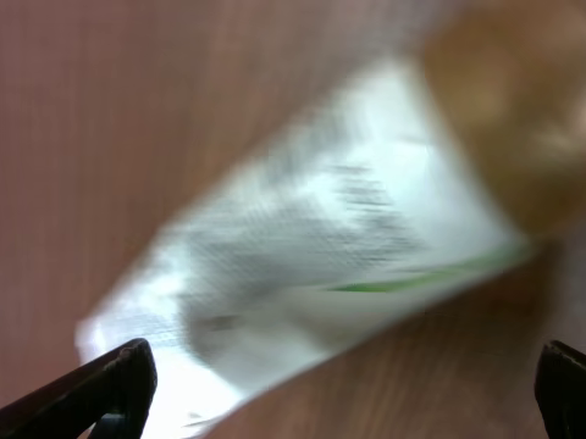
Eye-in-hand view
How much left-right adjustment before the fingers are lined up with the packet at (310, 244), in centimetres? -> 1.1 cm to the left
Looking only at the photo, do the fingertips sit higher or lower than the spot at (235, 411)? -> higher
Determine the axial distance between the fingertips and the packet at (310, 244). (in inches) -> approx. 1.9 in
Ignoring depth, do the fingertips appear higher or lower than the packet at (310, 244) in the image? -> lower
